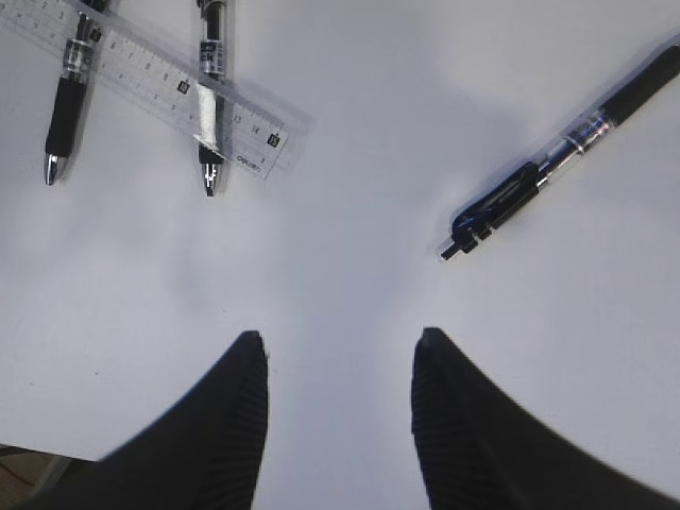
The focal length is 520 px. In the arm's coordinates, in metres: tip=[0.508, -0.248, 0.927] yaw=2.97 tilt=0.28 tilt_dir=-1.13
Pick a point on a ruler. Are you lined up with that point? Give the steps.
Ruler: at (164, 84)
Where the gripper would land: (377, 234)
Offset right in the picture ≈ -0.102 m
Offset up in the picture ≈ 0.071 m
Picture right, in the arm's axes = (cos(yaw), sin(yaw)) = (cos(2.97), sin(2.97)) = (-0.985, 0.171)
Picture up, in the arm's axes = (-sin(yaw), cos(yaw)) = (-0.171, -0.985)
Move = offset right × picture right + offset up × picture up = -0.102 × (-0.985, 0.171) + 0.071 × (-0.171, -0.985) = (0.088, -0.087) m
Goal = tip + move = (0.508, -0.248) + (0.088, -0.087) = (0.596, -0.335) m
Length of the move = √(0.088² + (-0.087)²) = 0.124 m
Lined up (within 0.02 m)? 0.124 ≥ 0.02, so no
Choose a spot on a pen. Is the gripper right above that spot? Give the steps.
Pen: at (79, 52)
Where the gripper would land: (377, 234)
Offset right in the picture ≈ -0.145 m
Offset up in the picture ≈ 0.086 m
Picture right, in the arm's axes = (cos(yaw), sin(yaw)) = (cos(2.97), sin(2.97)) = (-0.985, 0.171)
Picture up, in the arm's axes = (-sin(yaw), cos(yaw)) = (-0.171, -0.985)
Move = offset right × picture right + offset up × picture up = -0.145 × (-0.985, 0.171) + 0.086 × (-0.171, -0.985) = (0.128, -0.110) m
Goal = tip + move = (0.508, -0.248) + (0.128, -0.110) = (0.636, -0.358) m
Length of the move = √(0.128² + (-0.110)²) = 0.169 m
Lined up (within 0.02 m)? 0.169 ≥ 0.02, so no
